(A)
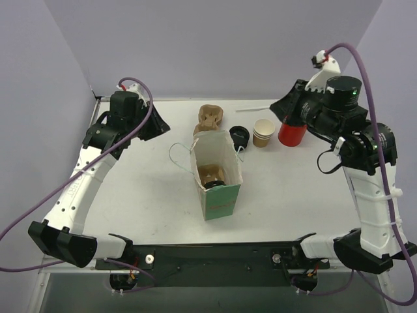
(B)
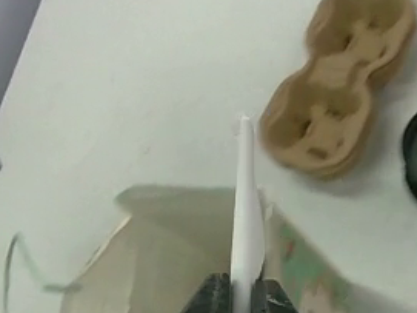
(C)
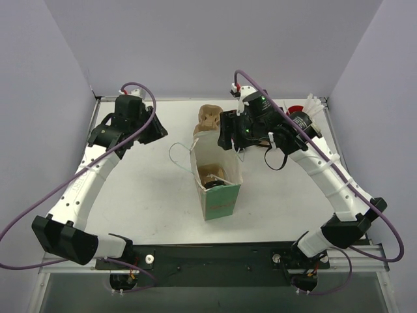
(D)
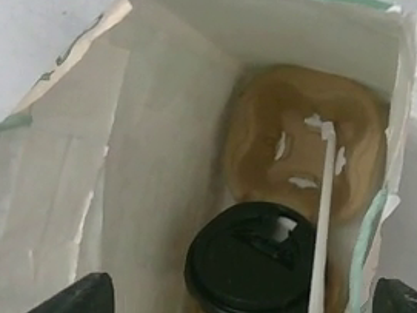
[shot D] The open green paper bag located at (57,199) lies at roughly 26.5 centimetres from the camera.
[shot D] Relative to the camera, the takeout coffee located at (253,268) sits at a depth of 36.1 centimetres.
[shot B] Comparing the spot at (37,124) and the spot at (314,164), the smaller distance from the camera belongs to the spot at (314,164).
